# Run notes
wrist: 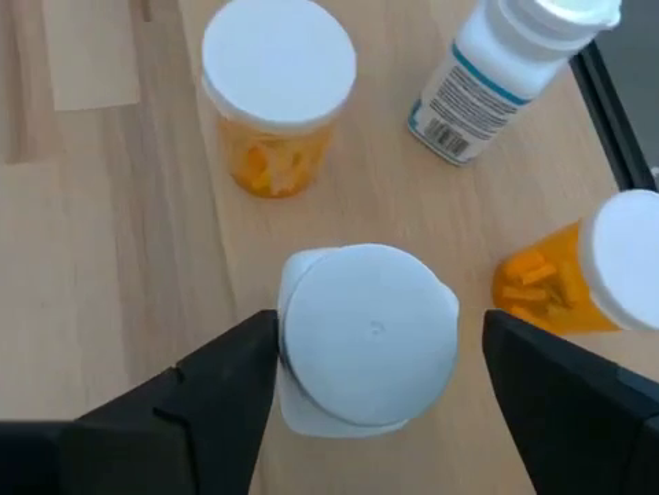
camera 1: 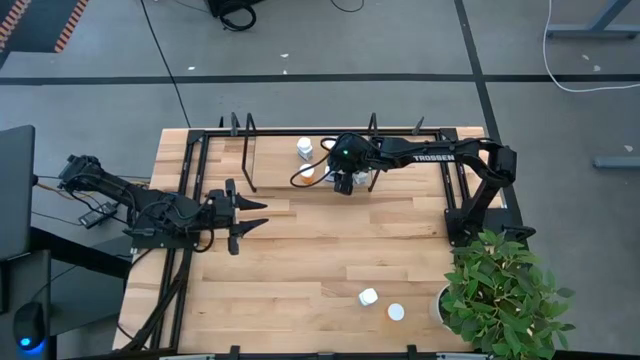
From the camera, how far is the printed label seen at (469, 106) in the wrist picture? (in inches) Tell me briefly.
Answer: That's 6.7 in.
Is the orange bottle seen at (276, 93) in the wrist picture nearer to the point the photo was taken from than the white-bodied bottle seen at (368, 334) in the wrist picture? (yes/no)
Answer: no
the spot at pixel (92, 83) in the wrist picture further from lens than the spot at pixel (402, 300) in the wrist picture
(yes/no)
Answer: yes
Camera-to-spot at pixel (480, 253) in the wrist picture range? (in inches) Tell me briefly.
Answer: Roughly 7.8 in from the viewpoint.
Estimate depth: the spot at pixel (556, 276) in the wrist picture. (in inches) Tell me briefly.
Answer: I'd estimate 6.1 in.
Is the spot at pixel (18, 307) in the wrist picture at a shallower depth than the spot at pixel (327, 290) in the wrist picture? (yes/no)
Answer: no
